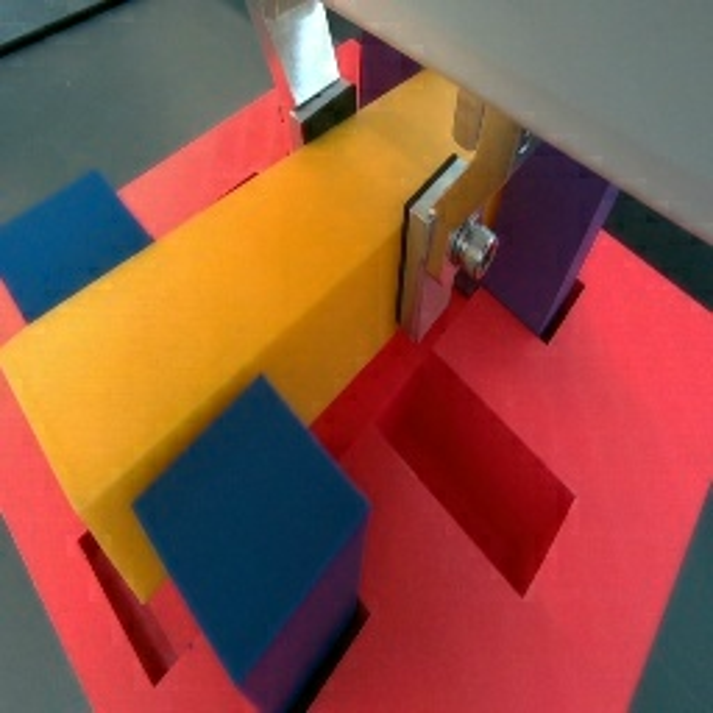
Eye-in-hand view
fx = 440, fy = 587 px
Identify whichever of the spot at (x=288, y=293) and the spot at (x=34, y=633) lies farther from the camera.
spot at (x=34, y=633)

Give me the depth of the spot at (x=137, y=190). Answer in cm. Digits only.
19.0

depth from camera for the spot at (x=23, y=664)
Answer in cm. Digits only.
15.9

